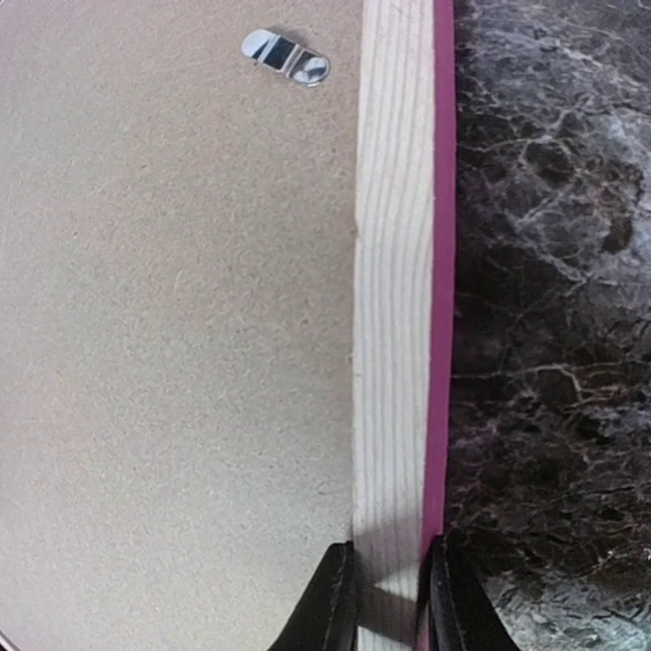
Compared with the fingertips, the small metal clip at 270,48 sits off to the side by 3.0 centimetres to the left.
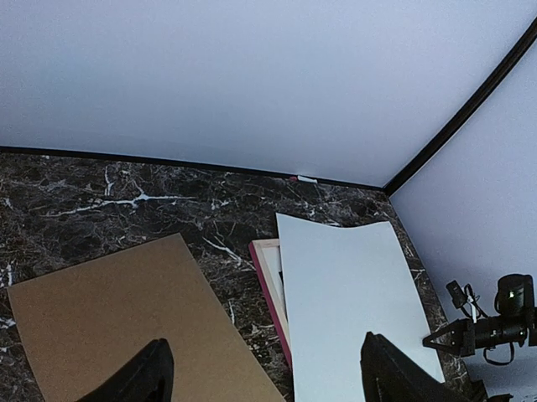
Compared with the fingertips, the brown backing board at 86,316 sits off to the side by 24.5 centimetres to the left.
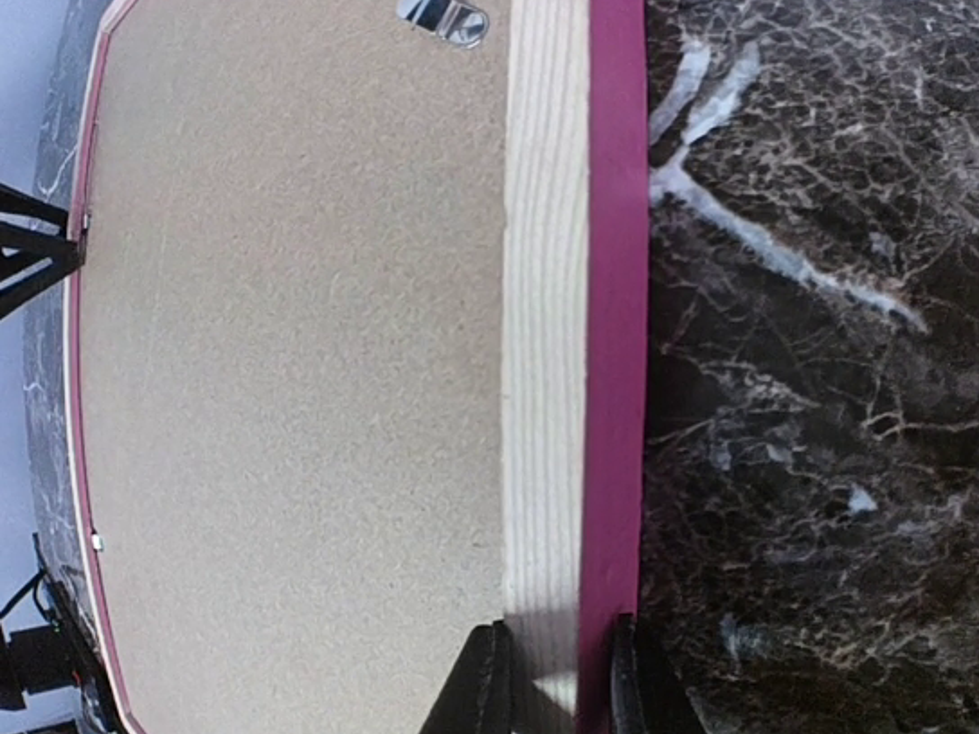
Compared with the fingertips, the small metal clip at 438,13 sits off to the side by 2.5 centimetres to the left.
